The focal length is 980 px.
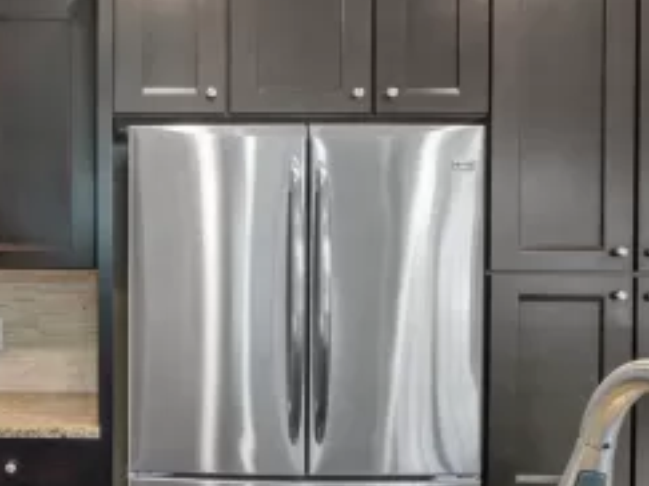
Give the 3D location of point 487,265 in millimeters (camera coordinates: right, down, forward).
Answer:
(438, 70, 3018)

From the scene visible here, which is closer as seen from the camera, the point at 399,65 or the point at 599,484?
the point at 599,484

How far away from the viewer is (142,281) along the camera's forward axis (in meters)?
2.68

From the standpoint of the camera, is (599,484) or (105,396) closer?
(599,484)

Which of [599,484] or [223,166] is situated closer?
[599,484]

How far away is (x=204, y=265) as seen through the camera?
2.69 metres

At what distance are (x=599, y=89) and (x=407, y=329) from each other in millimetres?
928

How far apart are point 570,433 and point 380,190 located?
892mm

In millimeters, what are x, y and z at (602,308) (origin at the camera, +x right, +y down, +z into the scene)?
(757, 195, 3089)

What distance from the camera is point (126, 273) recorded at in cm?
282

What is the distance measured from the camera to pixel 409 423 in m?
2.80

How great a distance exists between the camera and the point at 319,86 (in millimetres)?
2949

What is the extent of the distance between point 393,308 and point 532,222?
530mm

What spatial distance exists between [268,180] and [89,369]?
1.12 m

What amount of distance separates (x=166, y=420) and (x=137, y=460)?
0.47ft

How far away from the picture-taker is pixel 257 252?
273cm

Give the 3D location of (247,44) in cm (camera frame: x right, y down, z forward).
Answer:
(-24, -58, 291)

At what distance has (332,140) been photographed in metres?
2.79

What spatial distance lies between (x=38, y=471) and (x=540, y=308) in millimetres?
1521

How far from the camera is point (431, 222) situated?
2.84 m

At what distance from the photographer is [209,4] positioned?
9.51 ft
